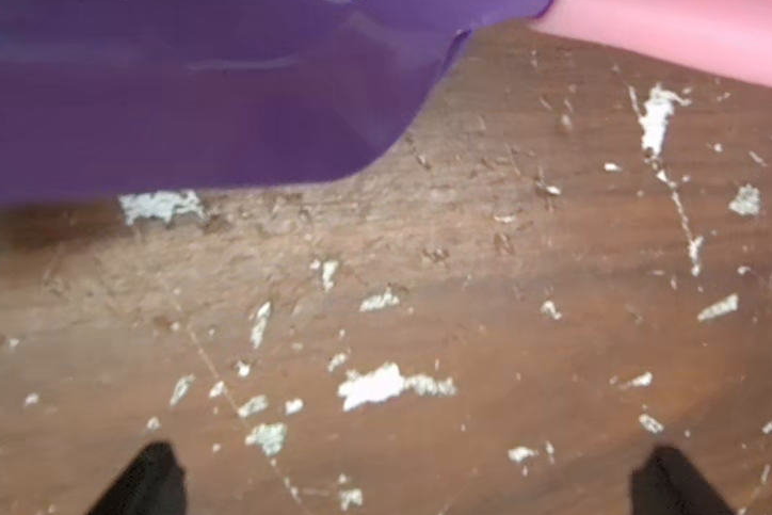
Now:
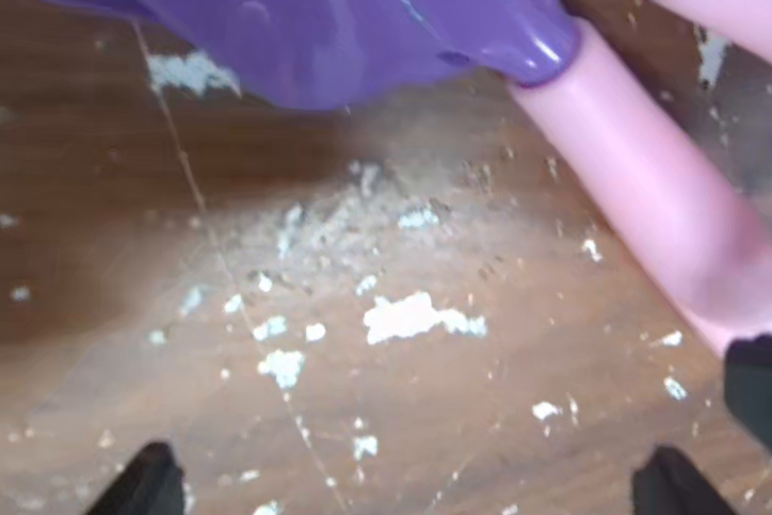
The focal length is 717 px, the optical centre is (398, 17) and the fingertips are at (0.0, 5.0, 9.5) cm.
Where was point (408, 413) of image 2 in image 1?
[389, 466]
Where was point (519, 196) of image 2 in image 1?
[474, 273]
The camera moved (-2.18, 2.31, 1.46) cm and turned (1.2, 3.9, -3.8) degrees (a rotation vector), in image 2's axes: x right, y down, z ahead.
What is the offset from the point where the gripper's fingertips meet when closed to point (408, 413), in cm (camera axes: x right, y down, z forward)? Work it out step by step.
Match in image 1: (389, 466)
Lens distortion: small
Without the rotation = (389, 466) rotated by (-1.2, -3.9, 3.8) degrees = (309, 486)
Parallax in x = 309 − 408 = -99 px
Pixels from centre = 309 − 398 = -89 px
Depth = (focal length × move right − pixels from centre × move ahead) / parallax = (717 × (-2.18) − (-89) × 1.46) / (-99) = (-1563.06 − (-129.94)) / (-99) = -1433.12 / (-99) = 14.5 cm
Right of the camera ≈ 0.2 cm
Down from the camera ≈ 7.5 cm
Offset = (right, down, depth) − fingertips = (0.2, 7.5, 14.5) − (0.0, 5.0, 9.5) = (0.2, 2.5, 5.0) cm
Between the fingers? no
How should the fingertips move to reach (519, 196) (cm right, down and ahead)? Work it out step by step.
Match in image 1: (474, 273)
Lens distortion: small
Without the rotation = (474, 273) rotated by (-1.2, -3.9, 3.8) degrees = (408, 292)
Parallax in x = 408 − 519 = -111 px
Pixels from centre = 408 − 398 = 10 px
Depth = (focal length × move right − pixels from centre × move ahead) / parallax = (717 × (-2.18) − 10 × 1.46) / (-111) = (-1563.06 − 14.6) / (-111) = -1577.66 / (-111) = 14.2 cm
Right of the camera ≈ 2.4 cm
Down from the camera ≈ 3.3 cm
Offset = (right, down, depth) − fingertips = (2.4, 3.3, 14.2) − (0.0, 5.0, 9.5) = (2.4, -1.7, 4.7) cm
Between the fingers? no
